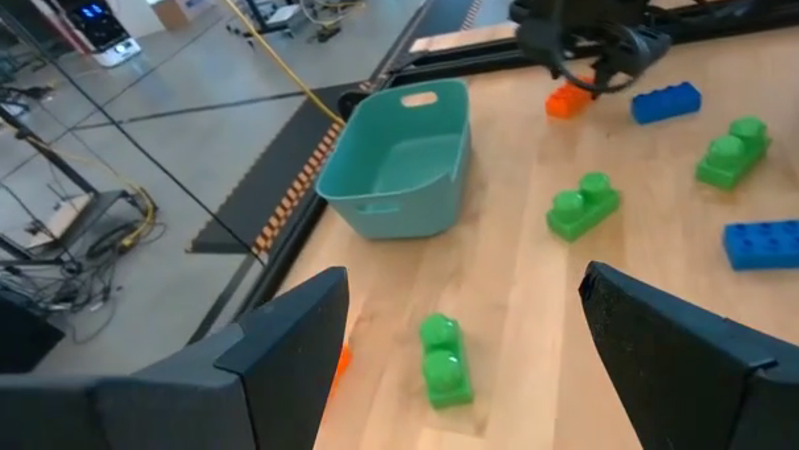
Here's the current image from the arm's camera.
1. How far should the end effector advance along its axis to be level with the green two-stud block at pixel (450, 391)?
Approximately 15.2 centimeters
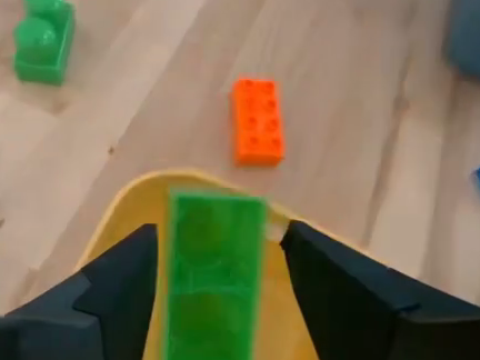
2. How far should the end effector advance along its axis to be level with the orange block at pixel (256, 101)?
Approximately 17.0 centimeters
